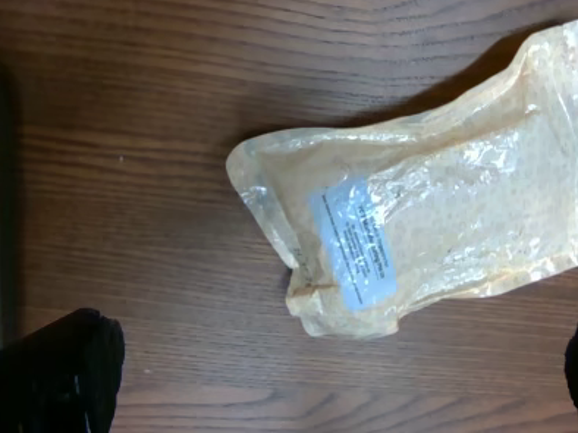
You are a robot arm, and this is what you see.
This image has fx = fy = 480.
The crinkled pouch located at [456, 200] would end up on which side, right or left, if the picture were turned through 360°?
right
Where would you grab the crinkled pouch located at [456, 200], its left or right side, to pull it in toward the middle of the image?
left
